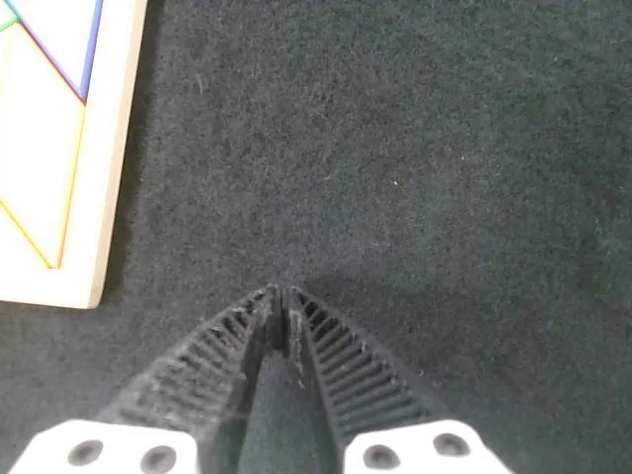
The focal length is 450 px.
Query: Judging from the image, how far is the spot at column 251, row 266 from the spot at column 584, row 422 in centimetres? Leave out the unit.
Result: 11.5
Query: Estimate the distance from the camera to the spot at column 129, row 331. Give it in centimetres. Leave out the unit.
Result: 13.5
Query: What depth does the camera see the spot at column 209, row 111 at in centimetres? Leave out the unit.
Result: 14.0
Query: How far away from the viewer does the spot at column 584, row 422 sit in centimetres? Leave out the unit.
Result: 14.0
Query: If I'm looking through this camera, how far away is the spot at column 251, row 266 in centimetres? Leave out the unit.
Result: 13.9
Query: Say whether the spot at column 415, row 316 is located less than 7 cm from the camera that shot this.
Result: no
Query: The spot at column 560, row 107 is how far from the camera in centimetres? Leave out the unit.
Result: 14.7
